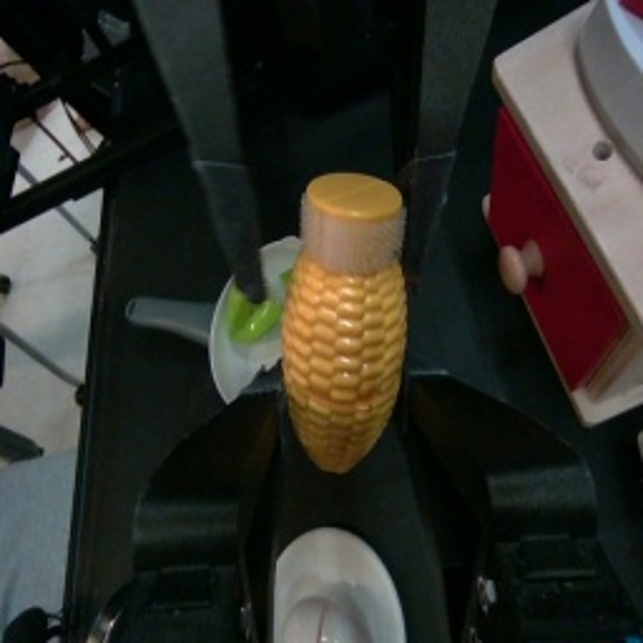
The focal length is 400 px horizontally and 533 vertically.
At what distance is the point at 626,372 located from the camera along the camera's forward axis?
23.9 centimetres

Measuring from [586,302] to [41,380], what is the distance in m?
2.431

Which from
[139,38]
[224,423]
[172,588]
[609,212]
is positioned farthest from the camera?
[139,38]

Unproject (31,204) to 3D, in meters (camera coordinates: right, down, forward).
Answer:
(-0.445, -0.136, 0.600)

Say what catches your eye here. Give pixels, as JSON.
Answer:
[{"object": "corn", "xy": [340, 322]}]

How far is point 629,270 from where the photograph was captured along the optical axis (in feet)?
0.643

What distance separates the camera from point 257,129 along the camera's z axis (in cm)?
51.9

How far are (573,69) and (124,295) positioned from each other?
0.477 m

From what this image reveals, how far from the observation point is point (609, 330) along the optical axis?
8.72 inches

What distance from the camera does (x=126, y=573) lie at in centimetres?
35.6

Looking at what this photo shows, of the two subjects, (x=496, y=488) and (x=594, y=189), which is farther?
(x=594, y=189)

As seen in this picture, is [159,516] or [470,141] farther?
[470,141]

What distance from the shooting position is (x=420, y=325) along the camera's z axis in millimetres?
353

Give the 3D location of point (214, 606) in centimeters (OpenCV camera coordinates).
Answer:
(-1.8, 3.7, 6.8)

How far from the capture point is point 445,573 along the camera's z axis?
0.332ft

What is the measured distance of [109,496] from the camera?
390 millimetres

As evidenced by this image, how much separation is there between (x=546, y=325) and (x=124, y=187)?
1.807 feet

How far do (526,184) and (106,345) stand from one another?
0.449 m
